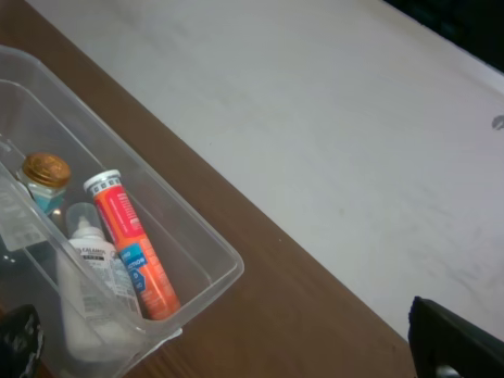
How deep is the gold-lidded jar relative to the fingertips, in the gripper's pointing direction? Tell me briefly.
9 in ahead.
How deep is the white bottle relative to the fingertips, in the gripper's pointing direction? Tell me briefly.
7 in ahead.
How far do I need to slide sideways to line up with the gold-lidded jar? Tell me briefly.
Roughly 6 in to the left.
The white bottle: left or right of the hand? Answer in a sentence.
The answer is left.
